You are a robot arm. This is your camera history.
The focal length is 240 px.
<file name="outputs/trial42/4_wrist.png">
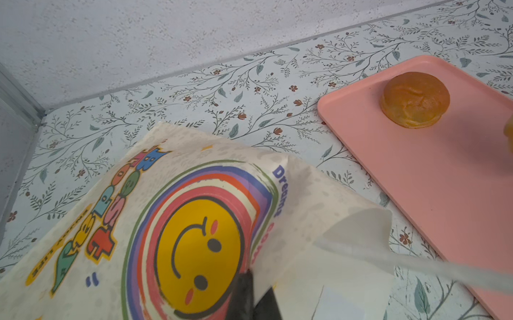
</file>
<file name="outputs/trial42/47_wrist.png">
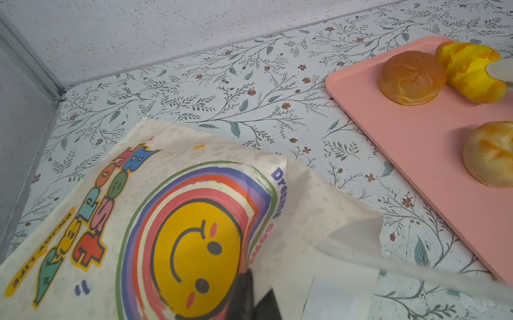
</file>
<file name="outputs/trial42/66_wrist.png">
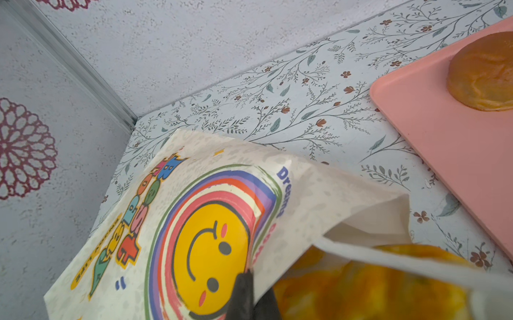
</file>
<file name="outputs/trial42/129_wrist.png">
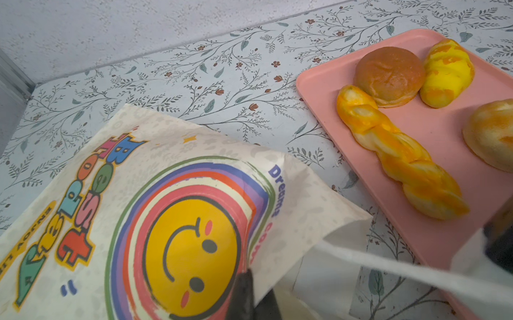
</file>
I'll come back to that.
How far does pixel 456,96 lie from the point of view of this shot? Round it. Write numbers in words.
thirty-three centimetres
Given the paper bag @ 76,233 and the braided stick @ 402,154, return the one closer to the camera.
the paper bag
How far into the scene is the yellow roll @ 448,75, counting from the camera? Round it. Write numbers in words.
thirty-three centimetres
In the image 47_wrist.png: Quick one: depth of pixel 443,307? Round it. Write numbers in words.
twenty-five centimetres
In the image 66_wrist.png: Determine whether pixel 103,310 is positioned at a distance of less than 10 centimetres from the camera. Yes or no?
no
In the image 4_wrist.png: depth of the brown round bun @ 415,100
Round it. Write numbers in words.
thirty-six centimetres
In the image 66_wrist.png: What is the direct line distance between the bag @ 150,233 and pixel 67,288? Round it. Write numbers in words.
ten centimetres
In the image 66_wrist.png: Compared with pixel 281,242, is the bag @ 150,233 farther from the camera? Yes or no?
yes
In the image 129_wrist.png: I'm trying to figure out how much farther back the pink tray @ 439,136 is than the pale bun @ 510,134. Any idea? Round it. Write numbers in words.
six centimetres
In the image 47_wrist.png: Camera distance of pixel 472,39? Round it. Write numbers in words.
forty-seven centimetres
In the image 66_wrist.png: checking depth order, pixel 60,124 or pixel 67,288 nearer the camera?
pixel 67,288
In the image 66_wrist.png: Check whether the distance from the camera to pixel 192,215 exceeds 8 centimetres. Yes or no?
yes
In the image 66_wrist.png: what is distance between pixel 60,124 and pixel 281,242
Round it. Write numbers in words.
sixty centimetres
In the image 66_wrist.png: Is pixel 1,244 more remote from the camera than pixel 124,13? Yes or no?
no
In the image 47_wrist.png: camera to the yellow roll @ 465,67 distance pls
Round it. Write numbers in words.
thirty-six centimetres
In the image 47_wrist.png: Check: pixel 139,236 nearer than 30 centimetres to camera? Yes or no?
yes
